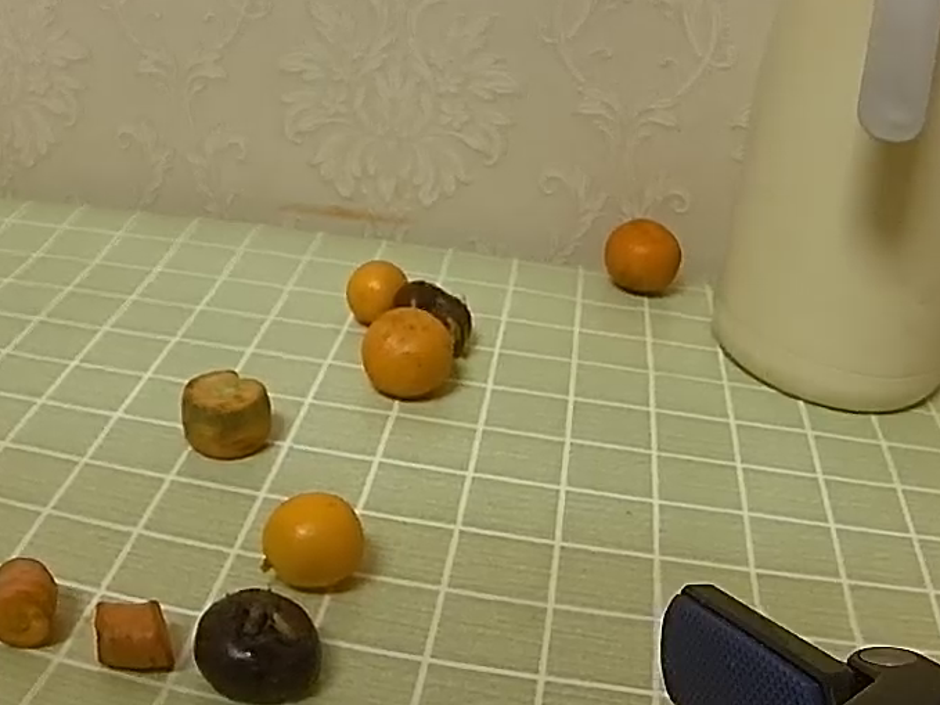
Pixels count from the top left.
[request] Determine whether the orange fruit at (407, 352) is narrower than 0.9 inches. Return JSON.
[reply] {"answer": false}
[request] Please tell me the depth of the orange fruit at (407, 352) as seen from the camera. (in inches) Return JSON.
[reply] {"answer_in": 17.7}
